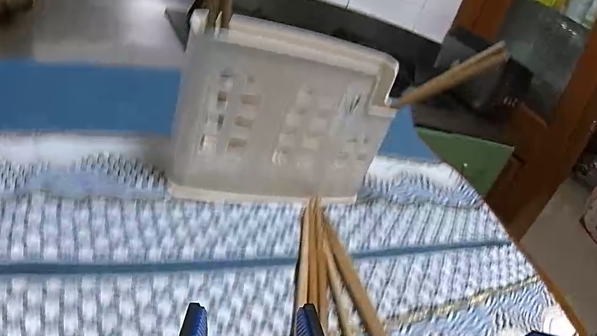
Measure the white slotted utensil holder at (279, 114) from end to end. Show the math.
True span ≈ 15.7 cm
Edge pixels: (269, 201), (300, 29)
Span in the image = sqrt((300 - 269)^2 + (201 - 29)^2) = 175 px
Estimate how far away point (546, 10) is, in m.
0.935
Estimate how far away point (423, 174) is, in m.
0.489
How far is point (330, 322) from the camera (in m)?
0.267
